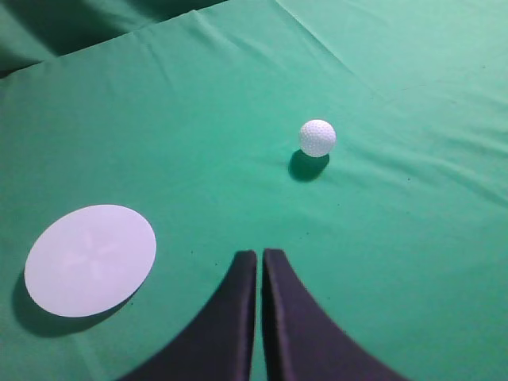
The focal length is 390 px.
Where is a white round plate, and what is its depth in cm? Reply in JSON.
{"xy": [92, 258], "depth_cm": 37.5}
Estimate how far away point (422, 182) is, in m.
0.389
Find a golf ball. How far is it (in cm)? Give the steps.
Pixel: (318, 138)
Opposite edges: (299, 138), (336, 138)
Span in pixels = 336 - 299 = 37 px
Actual span ≈ 3.8 cm
Distance from the camera = focal length * actual span / span in pixels = 390 * 3.8 / 37 = 40.1 cm
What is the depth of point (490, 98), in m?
0.452
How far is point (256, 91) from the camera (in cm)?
51.8
